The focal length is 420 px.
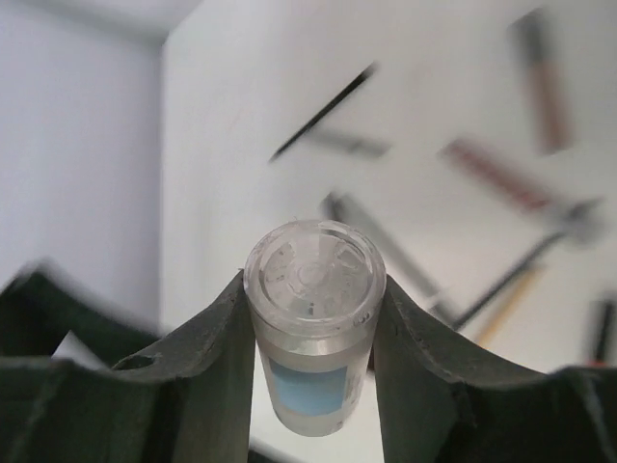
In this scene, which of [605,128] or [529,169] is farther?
[529,169]

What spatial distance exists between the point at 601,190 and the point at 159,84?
2.798ft

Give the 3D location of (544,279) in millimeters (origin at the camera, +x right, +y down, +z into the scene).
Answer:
(163, 33, 281)

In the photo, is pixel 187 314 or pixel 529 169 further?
pixel 187 314

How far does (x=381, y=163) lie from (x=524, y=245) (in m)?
0.154

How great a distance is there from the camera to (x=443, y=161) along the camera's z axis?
0.345 metres

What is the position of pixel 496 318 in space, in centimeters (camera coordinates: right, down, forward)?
(14.0, 6.5, 30.2)

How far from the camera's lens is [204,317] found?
10.1 centimetres

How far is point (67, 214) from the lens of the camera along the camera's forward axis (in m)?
0.761

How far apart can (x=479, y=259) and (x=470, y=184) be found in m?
0.060

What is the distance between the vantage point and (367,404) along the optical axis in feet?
1.287

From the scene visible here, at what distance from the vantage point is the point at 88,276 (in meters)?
0.776

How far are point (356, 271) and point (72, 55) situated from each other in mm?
874

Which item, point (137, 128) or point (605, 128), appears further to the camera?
point (137, 128)

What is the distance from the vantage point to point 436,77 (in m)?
0.355

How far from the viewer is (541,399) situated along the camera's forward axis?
0.140 feet

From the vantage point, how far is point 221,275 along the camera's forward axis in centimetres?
61.2
